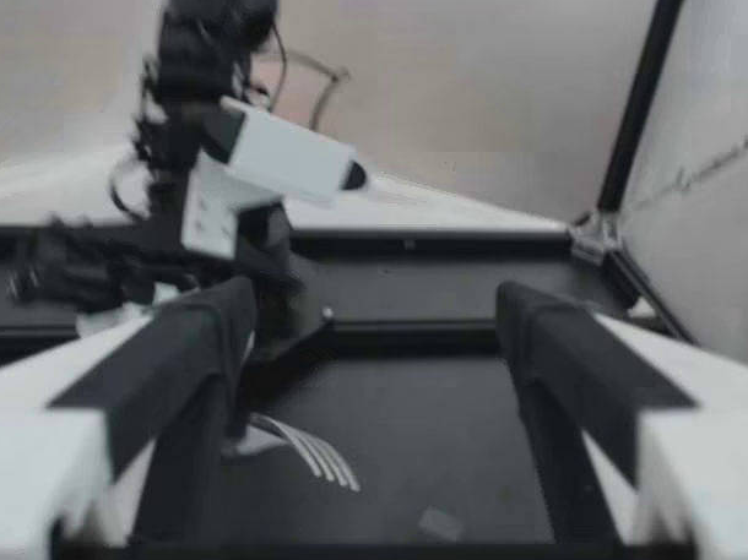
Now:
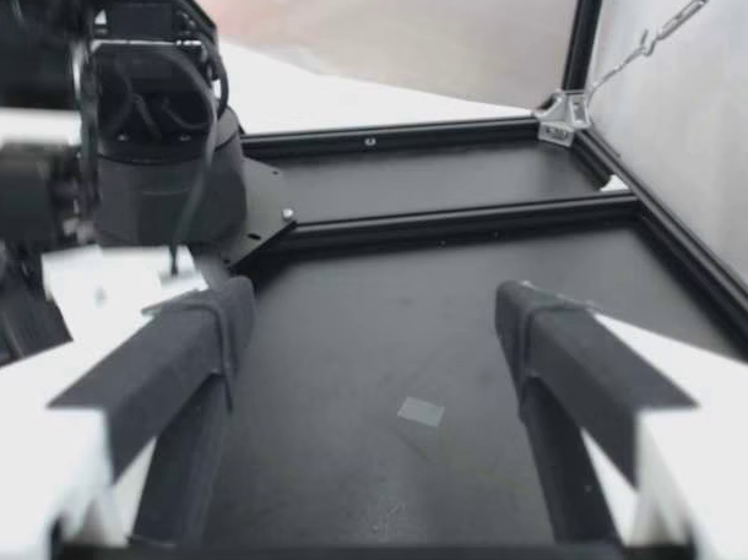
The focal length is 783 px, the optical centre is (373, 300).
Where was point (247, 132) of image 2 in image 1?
[293, 225]
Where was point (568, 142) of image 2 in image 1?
[599, 262]
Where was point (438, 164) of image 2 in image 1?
[473, 272]
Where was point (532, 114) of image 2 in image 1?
[567, 230]
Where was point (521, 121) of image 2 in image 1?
[556, 237]
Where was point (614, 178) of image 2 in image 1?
[642, 301]
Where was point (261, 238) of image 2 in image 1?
[300, 335]
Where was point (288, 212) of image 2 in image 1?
[327, 311]
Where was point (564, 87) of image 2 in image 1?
[600, 206]
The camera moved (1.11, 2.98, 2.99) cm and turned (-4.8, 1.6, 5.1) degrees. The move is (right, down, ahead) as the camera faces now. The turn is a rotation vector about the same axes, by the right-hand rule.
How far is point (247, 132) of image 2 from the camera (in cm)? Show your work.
Same point in image 1: (293, 225)
Lens distortion: small
Corrected for the turn = (293, 225) rotated by (4.8, -1.6, -5.1) degrees = (260, 166)
Parallax in y = 166 − 132 = 34 px
Pixels from centre = 166 − 300 = -134 px
Depth = (focal length × move down − pixels from centre × move ahead) ÷ parallax = (783 × 2.98 − (-134) × 2.99) ÷ 34 = (2333.34 − (-400.66)) ÷ 34 = 2734 ÷ 34 = 80.4 cm
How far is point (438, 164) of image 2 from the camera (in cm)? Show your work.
Same point in image 1: (473, 272)
Lens distortion: small
Corrected for the turn = (473, 272) rotated by (4.8, -1.6, -5.1) degrees = (446, 198)
Parallax in y = 198 − 164 = 34 px
Pixels from centre = 198 − 300 = -102 px
Depth = (focal length × move down − pixels from centre × move ahead) ÷ parallax = (783 × 2.98 − (-102) × 2.99) ÷ 34 = (2333.34 − (-304.98)) ÷ 34 = 2638.32 ÷ 34 = 77.6 cm
